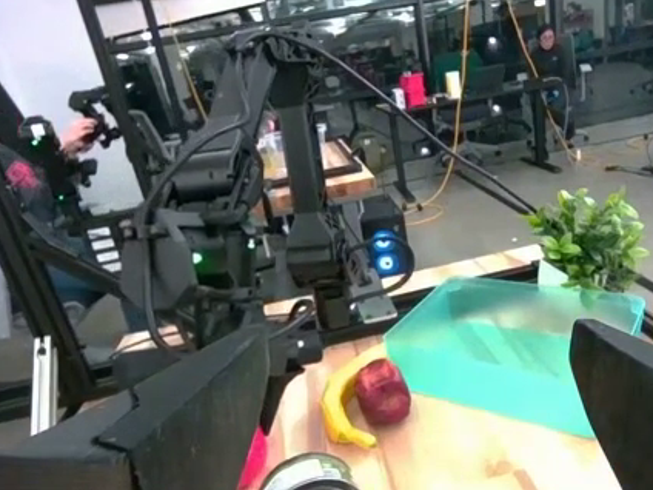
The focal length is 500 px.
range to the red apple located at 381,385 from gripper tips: 0.428 meters.
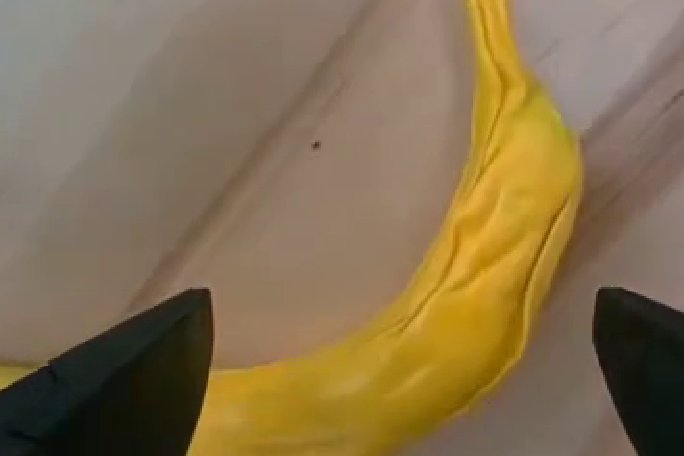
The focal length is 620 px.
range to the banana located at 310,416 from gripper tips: 0.030 meters.
